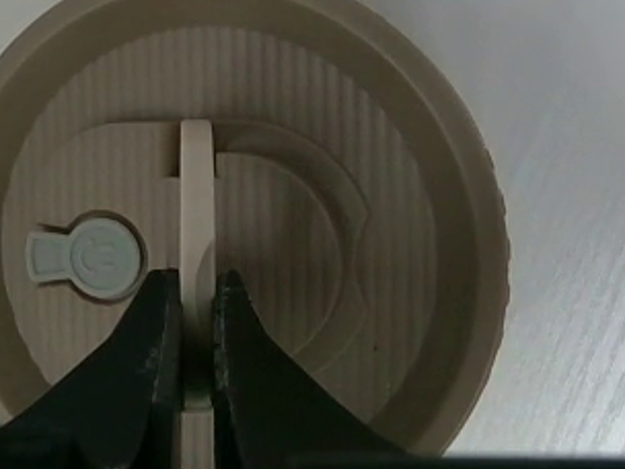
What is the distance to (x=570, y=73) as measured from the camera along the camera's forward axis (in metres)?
0.207

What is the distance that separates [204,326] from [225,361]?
0.019 metres

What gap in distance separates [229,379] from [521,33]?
0.144 meters

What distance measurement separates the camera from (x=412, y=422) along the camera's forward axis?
6.13 inches

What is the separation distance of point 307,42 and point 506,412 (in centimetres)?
12.3

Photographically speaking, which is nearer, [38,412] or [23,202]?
[38,412]

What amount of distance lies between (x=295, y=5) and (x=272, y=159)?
0.029m

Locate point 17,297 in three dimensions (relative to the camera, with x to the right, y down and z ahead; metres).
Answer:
(-0.061, 0.013, 0.161)

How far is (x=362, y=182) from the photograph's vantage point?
15.5cm

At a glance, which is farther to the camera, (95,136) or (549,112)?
(549,112)

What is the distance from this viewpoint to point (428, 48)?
209 millimetres

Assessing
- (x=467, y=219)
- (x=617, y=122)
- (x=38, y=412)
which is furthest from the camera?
(x=617, y=122)

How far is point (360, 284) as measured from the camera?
6.21 inches

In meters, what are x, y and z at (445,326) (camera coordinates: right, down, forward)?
(0.024, 0.017, 0.157)

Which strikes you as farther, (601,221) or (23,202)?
(601,221)

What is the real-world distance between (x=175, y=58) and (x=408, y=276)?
6.1cm

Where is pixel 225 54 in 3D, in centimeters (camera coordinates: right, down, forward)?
(-1.7, -3.4, 15.1)

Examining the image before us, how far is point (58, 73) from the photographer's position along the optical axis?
152 mm

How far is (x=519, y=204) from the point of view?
0.702ft

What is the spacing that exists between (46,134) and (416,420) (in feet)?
0.296

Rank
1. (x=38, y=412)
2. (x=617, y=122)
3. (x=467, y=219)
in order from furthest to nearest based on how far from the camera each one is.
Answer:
1. (x=617, y=122)
2. (x=467, y=219)
3. (x=38, y=412)

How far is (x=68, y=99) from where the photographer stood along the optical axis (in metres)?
0.154

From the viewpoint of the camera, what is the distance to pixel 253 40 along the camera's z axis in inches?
5.94
